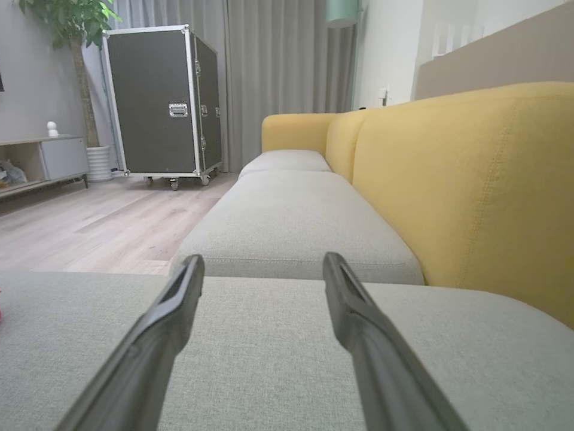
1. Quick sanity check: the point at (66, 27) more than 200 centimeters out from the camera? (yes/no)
yes
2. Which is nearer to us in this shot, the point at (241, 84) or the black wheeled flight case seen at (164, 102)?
The black wheeled flight case seen at (164, 102), I think.
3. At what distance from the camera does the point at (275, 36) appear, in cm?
Somewhere near 328.3 centimeters.
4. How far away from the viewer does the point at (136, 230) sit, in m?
Looks like 1.671 meters.
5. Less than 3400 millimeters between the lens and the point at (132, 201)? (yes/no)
yes
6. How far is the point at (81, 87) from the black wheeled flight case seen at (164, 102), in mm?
~1131 millimeters
